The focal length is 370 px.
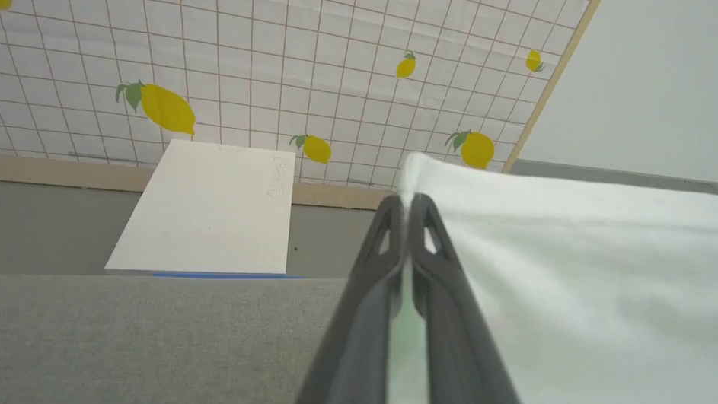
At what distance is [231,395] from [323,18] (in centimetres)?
52.7

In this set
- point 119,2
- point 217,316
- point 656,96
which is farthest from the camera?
point 656,96

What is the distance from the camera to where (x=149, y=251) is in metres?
0.533

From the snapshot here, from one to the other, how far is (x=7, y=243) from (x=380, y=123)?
2.171 ft

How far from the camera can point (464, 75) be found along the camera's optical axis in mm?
654

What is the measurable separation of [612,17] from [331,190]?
751 mm

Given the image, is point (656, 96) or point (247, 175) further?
point (656, 96)

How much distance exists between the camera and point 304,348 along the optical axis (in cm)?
24.3

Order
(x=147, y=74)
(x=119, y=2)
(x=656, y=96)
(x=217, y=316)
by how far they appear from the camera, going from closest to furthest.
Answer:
1. (x=217, y=316)
2. (x=119, y=2)
3. (x=147, y=74)
4. (x=656, y=96)

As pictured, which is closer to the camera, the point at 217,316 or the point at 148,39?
the point at 217,316

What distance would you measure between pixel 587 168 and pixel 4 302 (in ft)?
4.181

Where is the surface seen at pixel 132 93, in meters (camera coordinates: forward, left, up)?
(0.628, 0.368, 0.177)

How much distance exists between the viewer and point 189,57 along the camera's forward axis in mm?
596

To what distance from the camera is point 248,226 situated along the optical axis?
1.935 feet

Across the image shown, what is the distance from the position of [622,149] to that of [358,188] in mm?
855

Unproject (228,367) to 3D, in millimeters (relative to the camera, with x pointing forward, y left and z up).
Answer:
(227, 75, -95)

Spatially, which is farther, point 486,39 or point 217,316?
point 486,39

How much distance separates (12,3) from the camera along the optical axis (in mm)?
519

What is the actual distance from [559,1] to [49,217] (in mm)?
961

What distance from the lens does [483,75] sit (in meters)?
0.656

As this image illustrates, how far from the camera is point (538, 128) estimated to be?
0.974 meters

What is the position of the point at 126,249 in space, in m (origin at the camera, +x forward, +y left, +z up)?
(0.533, 0.313, -0.063)

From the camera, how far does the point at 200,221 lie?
583 mm
